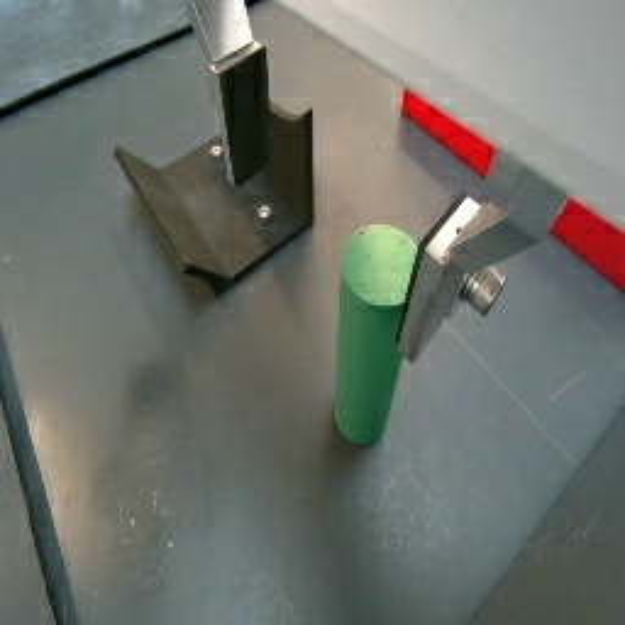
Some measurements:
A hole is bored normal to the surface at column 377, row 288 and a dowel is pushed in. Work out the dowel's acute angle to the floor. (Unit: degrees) 90
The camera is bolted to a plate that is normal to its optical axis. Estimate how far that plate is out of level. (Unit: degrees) 36
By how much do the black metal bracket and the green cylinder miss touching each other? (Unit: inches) 3.9
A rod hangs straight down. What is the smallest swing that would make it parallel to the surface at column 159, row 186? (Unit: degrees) 41
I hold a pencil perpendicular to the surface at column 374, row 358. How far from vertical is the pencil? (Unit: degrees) 90
